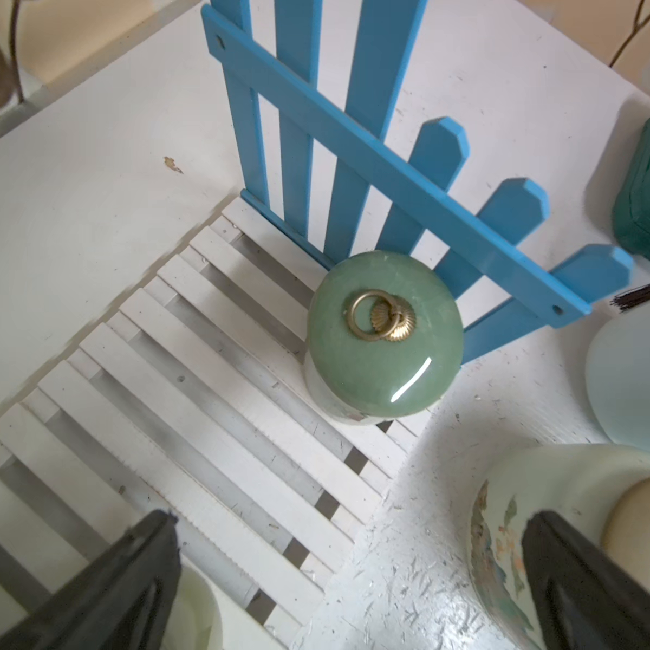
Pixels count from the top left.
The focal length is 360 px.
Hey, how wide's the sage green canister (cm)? Roughly 7.6cm
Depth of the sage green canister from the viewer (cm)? Roughly 16.3cm
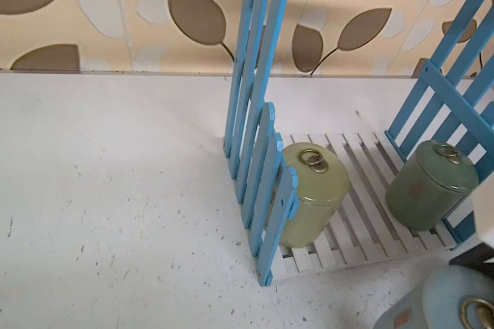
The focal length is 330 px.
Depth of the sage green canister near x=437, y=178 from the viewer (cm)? Roughly 38.3cm
